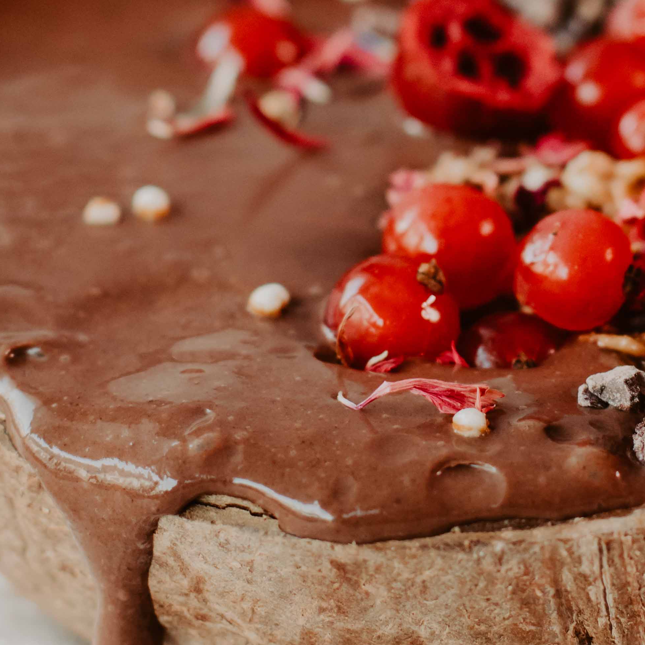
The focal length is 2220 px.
When you look at this picture and think about how far things are from the camera, which would you say is nearer, the point at 248,453 or the point at 632,96?
[1] the point at 248,453
[2] the point at 632,96
Answer: [1] the point at 248,453
How much distance separates the camera from the dried cranberry at pixel 473,65?
[1] 13.1 inches
[2] 7.8 inches
Answer: [2] 7.8 inches
Is the point at 303,321 out past 4 inches from the camera?
[1] No
[2] Yes
Answer: [2] Yes
Distance between the point at 248,453 and the dried cranberry at pixel 473,65 please
[1] 8.7 inches
[2] 4.0 inches
[3] 1.9 inches
[4] 0.9 inches
Answer: [3] 1.9 inches
